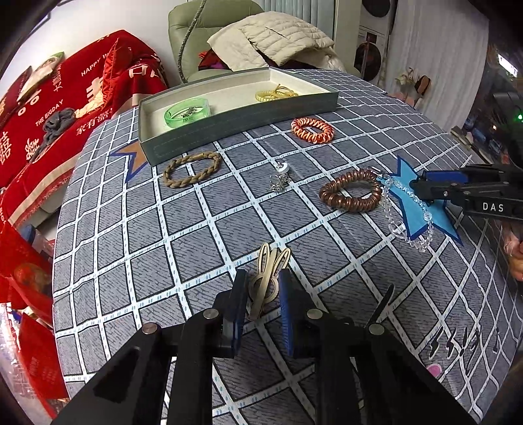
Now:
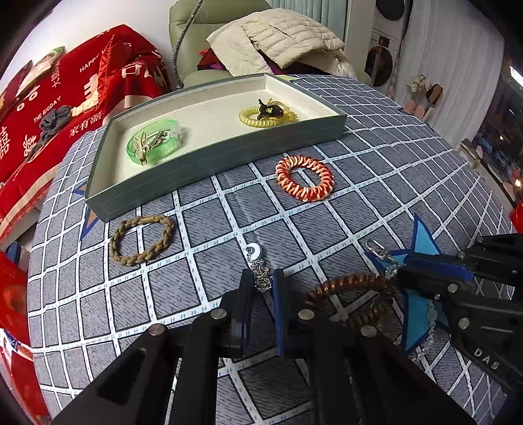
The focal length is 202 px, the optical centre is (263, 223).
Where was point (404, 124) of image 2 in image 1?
[388, 103]
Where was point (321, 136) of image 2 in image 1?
[320, 107]
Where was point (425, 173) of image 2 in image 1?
[404, 134]
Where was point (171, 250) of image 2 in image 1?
[220, 173]
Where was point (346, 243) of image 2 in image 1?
[348, 165]
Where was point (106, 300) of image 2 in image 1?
[159, 215]
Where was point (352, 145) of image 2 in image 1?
[344, 115]
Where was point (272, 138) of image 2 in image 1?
[286, 106]
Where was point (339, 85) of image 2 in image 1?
[331, 76]
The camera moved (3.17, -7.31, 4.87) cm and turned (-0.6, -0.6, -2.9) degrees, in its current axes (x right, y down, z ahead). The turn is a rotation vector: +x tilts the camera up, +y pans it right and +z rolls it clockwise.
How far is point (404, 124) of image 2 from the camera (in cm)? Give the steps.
Same point in image 1: (388, 103)
Lens distortion: too large to triangulate
Estimated depth ≈ 28.3 cm
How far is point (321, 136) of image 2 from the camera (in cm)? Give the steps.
Same point in image 1: (320, 107)
Lens distortion: too large to triangulate
Estimated depth ≈ 20.6 cm
